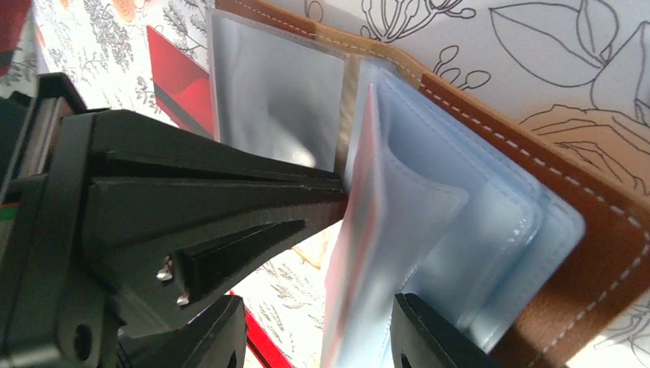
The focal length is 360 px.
1. what is distance of the point at (162,157) to the camera
104 mm
2. At what distance from the camera does the point at (470,202) appear?
85 mm
3. I'd like the distance from the camera to the point at (184,351).
62 mm
4. distance from camera to the point at (115,309)?
102 mm
5. For this image, determine the depth of the point at (430,19).
92 mm
